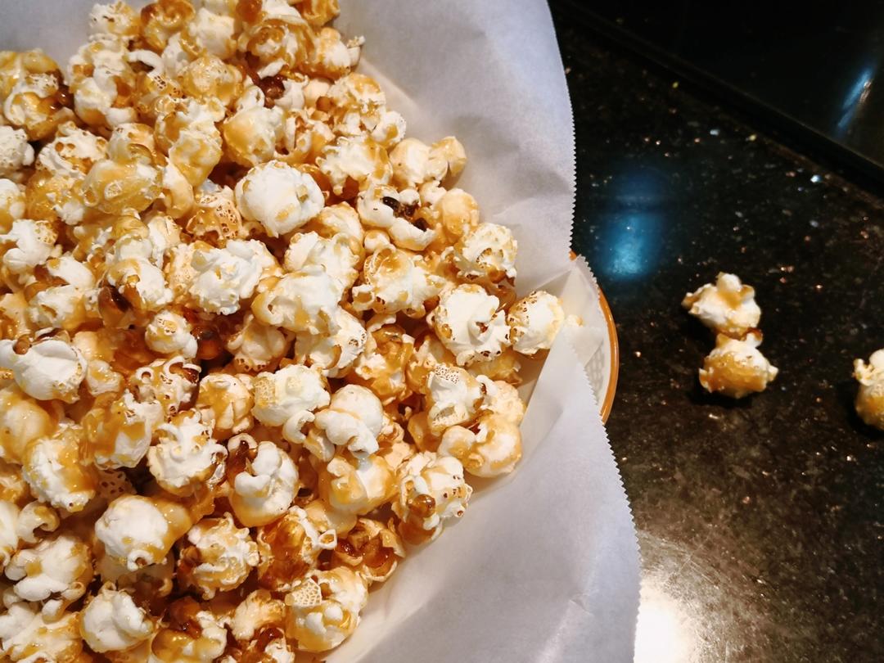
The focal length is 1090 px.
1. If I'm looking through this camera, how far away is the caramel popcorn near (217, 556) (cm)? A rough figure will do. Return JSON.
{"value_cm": 34}
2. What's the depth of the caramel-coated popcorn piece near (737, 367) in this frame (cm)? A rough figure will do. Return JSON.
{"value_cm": 46}
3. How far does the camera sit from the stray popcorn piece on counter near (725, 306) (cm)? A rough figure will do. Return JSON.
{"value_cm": 47}
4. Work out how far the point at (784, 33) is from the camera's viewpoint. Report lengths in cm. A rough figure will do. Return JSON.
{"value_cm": 60}
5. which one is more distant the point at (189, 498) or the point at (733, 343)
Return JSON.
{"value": "point at (733, 343)"}
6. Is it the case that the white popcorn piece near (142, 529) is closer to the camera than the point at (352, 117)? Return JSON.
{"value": true}
